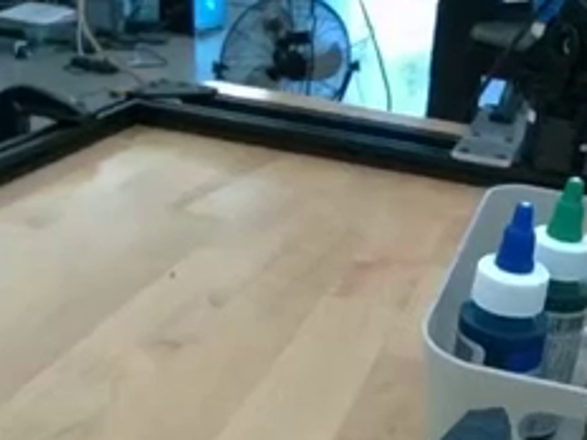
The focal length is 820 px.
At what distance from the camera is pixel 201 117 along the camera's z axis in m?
0.747

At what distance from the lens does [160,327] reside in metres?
0.442

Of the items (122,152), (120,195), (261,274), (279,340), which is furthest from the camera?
(122,152)

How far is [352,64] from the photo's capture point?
3503 millimetres

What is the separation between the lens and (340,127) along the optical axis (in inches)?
29.42

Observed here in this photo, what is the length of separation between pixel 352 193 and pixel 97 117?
0.733 ft

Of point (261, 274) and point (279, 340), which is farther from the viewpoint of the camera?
point (261, 274)

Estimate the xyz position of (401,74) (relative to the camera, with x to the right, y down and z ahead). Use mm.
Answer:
(458, -607, 3466)

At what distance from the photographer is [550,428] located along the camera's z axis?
0.272 m

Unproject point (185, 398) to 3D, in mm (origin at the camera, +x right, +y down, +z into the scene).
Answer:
(-47, 81, 385)

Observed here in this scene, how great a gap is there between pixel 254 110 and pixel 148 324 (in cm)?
36.6

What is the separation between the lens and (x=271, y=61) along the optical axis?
3.510 metres

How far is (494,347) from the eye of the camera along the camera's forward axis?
29.3 centimetres

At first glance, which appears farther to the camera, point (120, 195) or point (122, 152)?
point (122, 152)

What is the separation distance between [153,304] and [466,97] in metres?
0.688

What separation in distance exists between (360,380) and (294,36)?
10.295 ft

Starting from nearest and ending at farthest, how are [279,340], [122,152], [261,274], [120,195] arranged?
[279,340] < [261,274] < [120,195] < [122,152]

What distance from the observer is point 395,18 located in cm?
348.1

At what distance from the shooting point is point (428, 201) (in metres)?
0.631

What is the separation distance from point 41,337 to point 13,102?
0.328m

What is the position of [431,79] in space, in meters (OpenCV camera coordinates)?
(0.184, -0.185, 1.086)

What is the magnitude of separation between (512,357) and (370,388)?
0.113 meters
